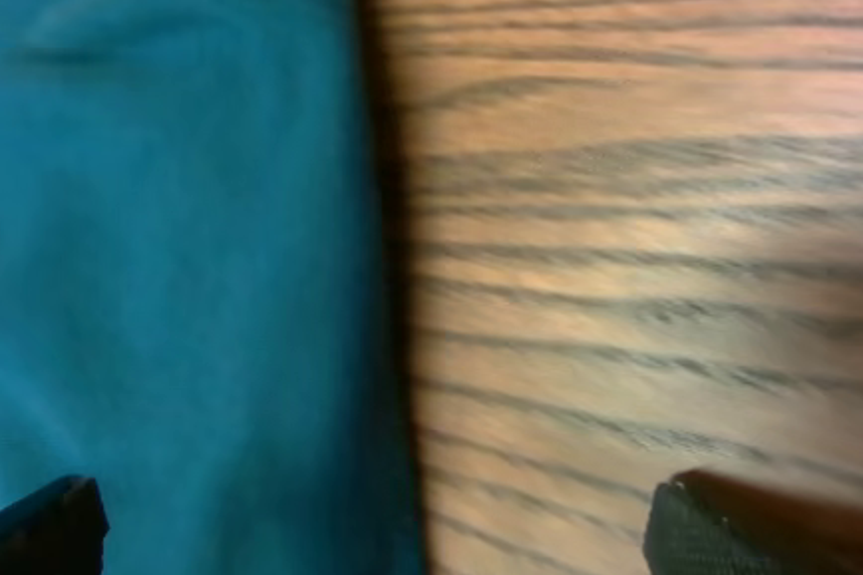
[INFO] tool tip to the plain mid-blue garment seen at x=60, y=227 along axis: 76 mm
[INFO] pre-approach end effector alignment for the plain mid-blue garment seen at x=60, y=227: left: 78 mm, up: 16 mm
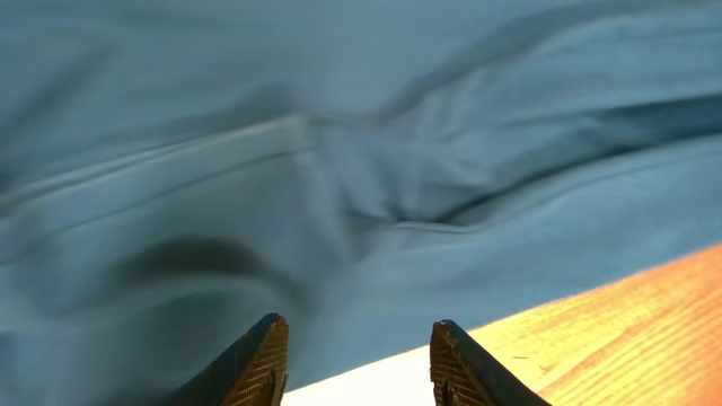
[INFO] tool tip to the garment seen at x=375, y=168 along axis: 166 mm
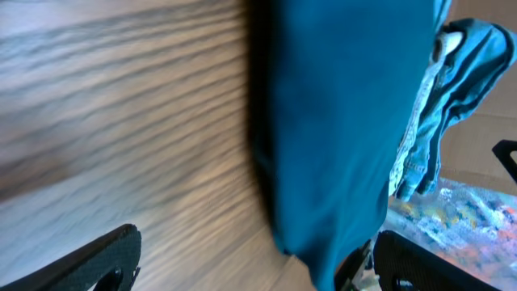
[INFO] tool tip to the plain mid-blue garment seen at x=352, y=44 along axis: 90 mm
